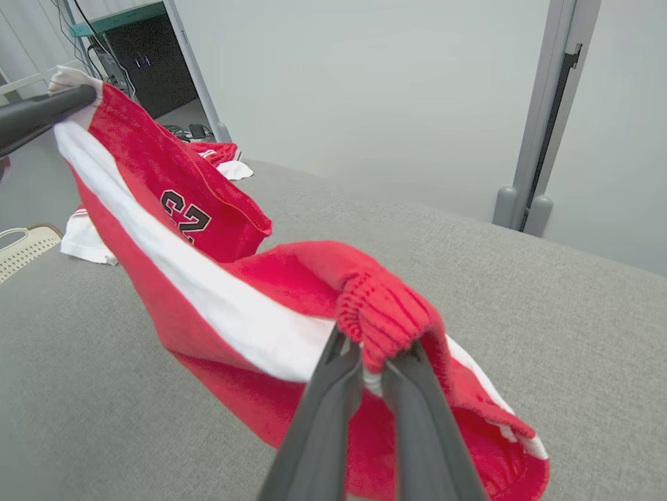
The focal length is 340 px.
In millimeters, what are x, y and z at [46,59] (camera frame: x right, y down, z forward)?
(-1883, -1252, 2330)

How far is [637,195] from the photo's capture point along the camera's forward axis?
52.7 centimetres

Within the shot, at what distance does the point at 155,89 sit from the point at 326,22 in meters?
1.722

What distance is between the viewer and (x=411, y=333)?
0.080 meters

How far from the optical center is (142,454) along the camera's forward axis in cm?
28.6

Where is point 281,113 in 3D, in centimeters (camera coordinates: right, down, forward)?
(-14.1, -37.9, 96.5)

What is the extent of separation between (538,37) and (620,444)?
549 millimetres

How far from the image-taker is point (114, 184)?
0.170 metres

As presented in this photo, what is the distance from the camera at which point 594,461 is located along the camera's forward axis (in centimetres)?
21.7

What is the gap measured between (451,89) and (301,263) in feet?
2.088

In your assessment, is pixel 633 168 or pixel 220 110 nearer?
pixel 633 168

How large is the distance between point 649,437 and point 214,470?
1.043ft

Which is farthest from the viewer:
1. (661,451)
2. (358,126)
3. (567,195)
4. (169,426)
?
(358,126)

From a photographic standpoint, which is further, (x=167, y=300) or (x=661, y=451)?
(x=661, y=451)

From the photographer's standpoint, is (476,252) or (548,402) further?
(476,252)

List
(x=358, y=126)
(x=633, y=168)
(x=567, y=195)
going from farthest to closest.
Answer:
(x=358, y=126), (x=567, y=195), (x=633, y=168)

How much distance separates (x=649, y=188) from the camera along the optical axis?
1.670ft

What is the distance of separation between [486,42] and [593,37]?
157 millimetres

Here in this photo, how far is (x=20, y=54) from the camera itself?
7.423 feet

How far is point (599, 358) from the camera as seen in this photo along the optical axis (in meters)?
0.269

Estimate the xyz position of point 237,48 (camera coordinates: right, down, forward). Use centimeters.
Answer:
(-25.0, -52.7, 91.4)

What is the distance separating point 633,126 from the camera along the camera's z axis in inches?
18.74

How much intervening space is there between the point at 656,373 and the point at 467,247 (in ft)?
0.674
